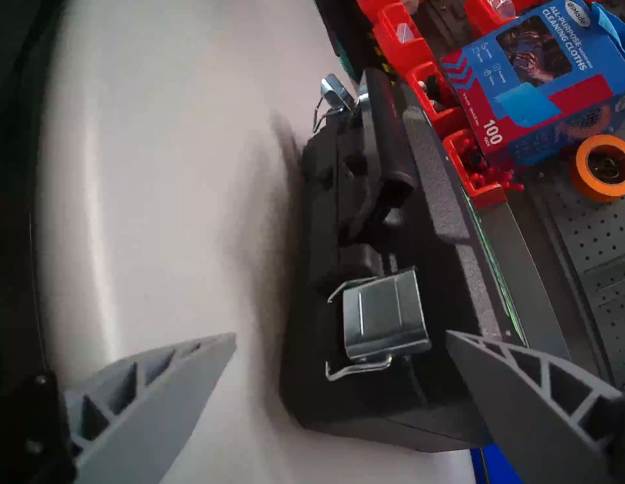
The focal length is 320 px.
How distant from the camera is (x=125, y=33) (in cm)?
17.5

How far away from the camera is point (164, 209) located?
6.07 inches

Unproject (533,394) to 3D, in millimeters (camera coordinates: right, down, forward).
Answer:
(50, 35, 62)

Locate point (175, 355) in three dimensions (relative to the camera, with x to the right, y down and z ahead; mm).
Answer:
(-38, 31, 86)

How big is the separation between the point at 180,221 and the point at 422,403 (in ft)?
0.450

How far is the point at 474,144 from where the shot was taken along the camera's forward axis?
448 millimetres

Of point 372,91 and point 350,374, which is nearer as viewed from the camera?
point 350,374

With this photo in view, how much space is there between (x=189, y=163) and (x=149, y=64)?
69 mm

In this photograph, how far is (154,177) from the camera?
0.515ft

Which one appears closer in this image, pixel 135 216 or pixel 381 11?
pixel 135 216

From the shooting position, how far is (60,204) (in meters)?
0.116

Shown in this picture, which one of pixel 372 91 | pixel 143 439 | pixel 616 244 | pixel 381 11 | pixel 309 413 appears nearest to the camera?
pixel 143 439

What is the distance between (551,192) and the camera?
20.66 inches

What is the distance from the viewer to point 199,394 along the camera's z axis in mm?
90

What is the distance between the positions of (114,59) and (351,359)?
19.6 cm

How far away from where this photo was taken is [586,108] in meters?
0.351

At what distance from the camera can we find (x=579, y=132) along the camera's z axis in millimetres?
424

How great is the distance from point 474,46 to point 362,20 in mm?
331

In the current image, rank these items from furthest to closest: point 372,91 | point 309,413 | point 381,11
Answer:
point 381,11 > point 372,91 > point 309,413

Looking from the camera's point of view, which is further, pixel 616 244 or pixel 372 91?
pixel 616 244

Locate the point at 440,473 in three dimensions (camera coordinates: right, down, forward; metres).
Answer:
(0.114, 0.212, 0.253)

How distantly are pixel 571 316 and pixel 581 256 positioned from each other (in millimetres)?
113

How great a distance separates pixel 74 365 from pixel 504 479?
39.6 cm
